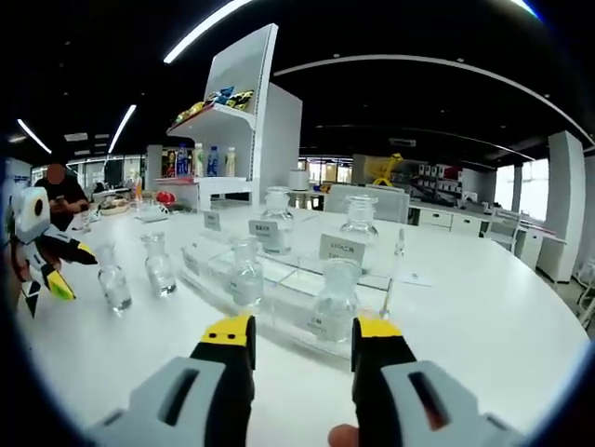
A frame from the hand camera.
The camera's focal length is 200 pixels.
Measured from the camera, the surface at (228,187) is 93.9 centimetres away.
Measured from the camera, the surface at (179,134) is 110.3 centimetres away.
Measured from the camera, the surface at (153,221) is 62.6 centimetres away.
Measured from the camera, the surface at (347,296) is 18.4 centimetres away.
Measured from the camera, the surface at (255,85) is 95.3 centimetres away.
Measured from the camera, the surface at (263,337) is 18.9 centimetres away.
